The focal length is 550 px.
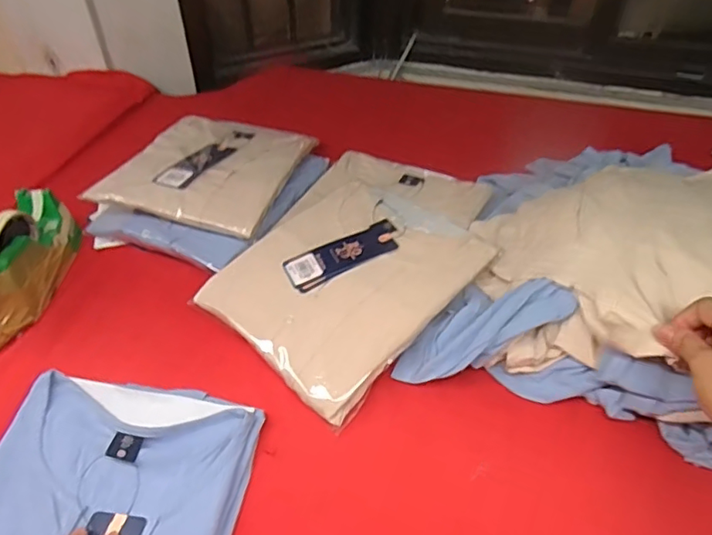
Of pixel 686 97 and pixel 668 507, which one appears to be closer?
pixel 668 507

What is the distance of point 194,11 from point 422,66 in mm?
495

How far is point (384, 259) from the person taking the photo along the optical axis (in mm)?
592

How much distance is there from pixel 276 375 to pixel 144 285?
207mm

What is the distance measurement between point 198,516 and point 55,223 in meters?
0.417

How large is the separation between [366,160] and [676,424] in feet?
1.618

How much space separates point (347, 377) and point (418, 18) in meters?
0.979

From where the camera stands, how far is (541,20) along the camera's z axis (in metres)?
1.172

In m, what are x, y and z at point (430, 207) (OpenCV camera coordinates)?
(0.092, -0.074, 0.677)

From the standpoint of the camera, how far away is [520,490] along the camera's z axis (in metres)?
0.461

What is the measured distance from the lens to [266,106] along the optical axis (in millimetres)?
1005

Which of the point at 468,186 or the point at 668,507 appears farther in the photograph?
the point at 468,186

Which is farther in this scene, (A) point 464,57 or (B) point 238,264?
(A) point 464,57

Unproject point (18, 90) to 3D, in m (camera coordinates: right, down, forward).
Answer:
(-0.618, -0.324, 1.007)

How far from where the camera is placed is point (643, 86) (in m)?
1.143

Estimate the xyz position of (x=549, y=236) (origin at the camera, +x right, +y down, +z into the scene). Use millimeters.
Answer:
(201, -33, 572)

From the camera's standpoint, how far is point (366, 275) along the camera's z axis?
577mm

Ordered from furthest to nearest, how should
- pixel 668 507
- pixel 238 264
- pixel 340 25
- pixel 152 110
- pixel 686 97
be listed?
pixel 340 25, pixel 686 97, pixel 152 110, pixel 238 264, pixel 668 507

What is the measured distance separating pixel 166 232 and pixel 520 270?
408 mm

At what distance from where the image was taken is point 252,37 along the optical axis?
1.394 m

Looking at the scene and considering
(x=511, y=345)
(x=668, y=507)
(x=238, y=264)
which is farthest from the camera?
(x=238, y=264)

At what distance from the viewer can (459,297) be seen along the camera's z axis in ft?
1.863

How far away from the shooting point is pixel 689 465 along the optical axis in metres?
0.460
